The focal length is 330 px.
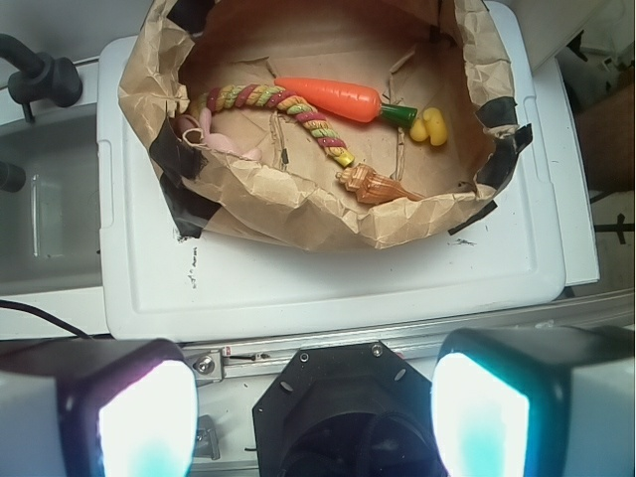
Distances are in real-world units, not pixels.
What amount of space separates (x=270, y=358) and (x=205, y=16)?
270mm

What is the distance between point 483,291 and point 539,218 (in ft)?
0.292

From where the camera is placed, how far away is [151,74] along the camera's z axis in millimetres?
206

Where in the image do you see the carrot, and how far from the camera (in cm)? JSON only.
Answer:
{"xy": [332, 97], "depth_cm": 28.2}

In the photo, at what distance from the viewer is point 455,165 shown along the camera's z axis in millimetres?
287

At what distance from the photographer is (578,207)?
29.5 centimetres

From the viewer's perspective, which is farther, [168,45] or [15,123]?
[15,123]

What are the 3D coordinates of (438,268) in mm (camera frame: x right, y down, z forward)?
(122, 23, 291)

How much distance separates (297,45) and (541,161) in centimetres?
25.6

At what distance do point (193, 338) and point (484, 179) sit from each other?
0.854 ft

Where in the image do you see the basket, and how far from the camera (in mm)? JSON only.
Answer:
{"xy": [298, 210], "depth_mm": 188}

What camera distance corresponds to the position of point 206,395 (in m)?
0.285

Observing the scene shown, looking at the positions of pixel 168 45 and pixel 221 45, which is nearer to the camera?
pixel 168 45

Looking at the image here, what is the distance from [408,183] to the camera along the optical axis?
0.291 metres

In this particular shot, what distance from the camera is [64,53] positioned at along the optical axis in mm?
313

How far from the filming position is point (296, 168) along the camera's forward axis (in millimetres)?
294

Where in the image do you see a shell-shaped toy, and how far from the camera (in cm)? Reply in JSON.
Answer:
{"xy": [373, 184], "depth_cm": 27.1}

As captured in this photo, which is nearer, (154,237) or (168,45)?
(168,45)

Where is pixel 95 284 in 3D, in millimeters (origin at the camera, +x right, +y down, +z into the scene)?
(-194, 39, 300)

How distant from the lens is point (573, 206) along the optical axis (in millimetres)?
296
